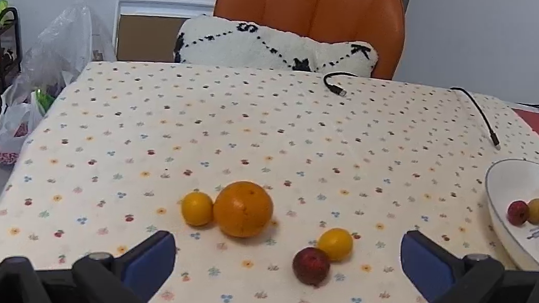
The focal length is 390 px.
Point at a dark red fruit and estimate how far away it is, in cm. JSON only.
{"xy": [310, 264], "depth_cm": 24.8}
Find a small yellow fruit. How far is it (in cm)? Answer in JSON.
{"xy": [197, 206], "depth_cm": 27.3}
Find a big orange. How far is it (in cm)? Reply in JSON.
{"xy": [243, 208], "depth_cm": 26.4}
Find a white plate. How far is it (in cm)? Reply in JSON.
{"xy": [510, 178], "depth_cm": 38.0}
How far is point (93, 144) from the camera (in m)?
0.336
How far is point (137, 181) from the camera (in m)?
0.307
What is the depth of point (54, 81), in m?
1.382
